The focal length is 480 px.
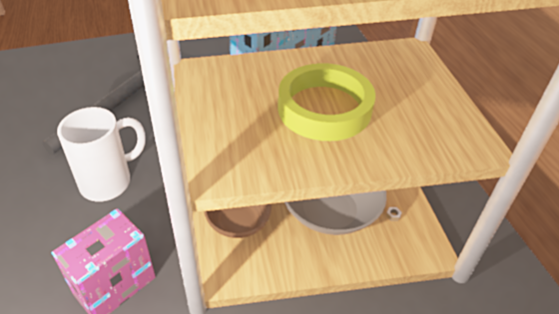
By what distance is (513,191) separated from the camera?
18.96 inches

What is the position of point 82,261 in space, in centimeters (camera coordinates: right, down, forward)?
(-20.5, 10.9, 49.2)

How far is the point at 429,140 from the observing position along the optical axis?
487 mm

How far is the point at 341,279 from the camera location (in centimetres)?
57.9

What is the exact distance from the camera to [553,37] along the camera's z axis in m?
0.792

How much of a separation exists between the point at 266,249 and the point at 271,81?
20.8cm

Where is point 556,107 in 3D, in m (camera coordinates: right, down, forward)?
(0.220, -0.040, 0.407)

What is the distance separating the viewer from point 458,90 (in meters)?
0.544

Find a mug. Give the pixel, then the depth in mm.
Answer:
[101, 156], 606 mm

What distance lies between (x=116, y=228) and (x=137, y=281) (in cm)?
7.6

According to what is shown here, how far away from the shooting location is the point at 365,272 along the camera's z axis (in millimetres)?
587

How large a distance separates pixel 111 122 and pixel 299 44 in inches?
12.57

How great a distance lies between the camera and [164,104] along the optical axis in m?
0.328

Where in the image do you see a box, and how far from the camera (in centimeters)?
[106,264], 49.7 centimeters

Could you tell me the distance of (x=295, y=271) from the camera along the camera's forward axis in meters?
0.583

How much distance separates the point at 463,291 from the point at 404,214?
11.1 cm
